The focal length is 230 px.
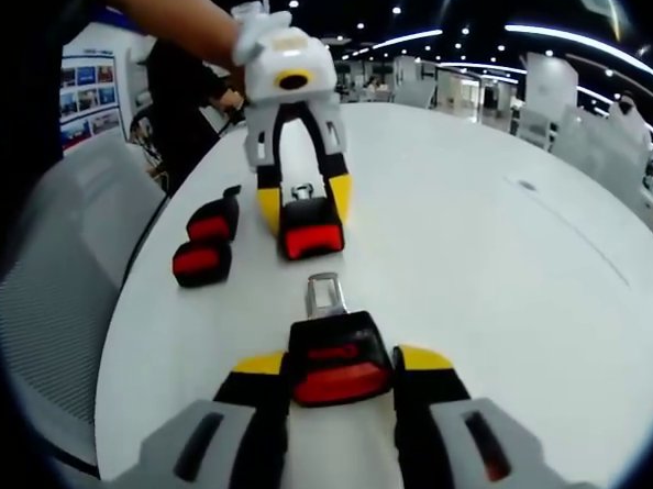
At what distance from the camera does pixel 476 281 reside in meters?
0.154

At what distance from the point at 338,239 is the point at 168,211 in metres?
0.313

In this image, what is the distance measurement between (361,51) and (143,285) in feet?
21.506

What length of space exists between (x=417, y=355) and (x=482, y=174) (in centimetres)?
37.4

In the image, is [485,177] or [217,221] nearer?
[217,221]

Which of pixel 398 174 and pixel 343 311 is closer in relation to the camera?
pixel 343 311

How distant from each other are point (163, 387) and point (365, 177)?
1.104 feet

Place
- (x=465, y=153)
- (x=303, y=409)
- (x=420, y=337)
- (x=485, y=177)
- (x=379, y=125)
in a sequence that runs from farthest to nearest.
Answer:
(x=379, y=125)
(x=465, y=153)
(x=485, y=177)
(x=420, y=337)
(x=303, y=409)

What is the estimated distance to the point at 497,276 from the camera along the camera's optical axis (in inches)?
6.05

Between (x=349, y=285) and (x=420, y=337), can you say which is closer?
(x=420, y=337)

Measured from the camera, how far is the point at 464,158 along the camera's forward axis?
15.19 inches

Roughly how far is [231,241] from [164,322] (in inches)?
4.19

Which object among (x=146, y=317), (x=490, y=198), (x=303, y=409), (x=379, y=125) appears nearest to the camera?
(x=303, y=409)

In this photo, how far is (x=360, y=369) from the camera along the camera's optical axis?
92mm

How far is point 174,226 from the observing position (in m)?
0.275

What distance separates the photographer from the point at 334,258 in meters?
0.193

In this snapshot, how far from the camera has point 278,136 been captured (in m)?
0.205

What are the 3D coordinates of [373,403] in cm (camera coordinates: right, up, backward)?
(2.4, -8.4, -9.9)

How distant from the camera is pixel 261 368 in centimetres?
8.4

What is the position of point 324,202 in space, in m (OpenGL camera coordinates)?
(-0.002, 0.039, -0.213)

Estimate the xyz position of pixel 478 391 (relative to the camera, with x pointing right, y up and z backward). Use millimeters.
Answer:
(85, -83, -90)

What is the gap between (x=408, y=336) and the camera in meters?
0.129

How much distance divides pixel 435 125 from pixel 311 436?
0.862m
